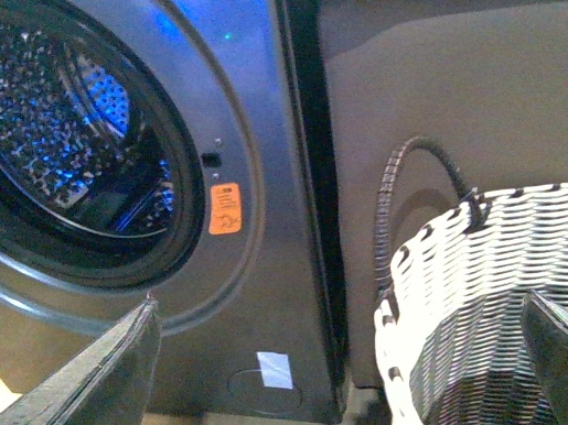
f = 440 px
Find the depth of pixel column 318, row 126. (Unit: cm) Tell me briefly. About 43.6cm.
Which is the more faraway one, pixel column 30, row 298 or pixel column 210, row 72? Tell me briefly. Pixel column 30, row 298.
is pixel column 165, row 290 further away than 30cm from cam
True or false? True
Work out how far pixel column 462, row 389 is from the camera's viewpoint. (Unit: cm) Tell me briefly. Depth: 51.3cm.
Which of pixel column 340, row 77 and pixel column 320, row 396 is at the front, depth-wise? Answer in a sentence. It looks like pixel column 340, row 77 is nearer.
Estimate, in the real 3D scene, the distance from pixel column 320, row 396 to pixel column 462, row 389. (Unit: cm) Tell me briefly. About 20.3cm apart.
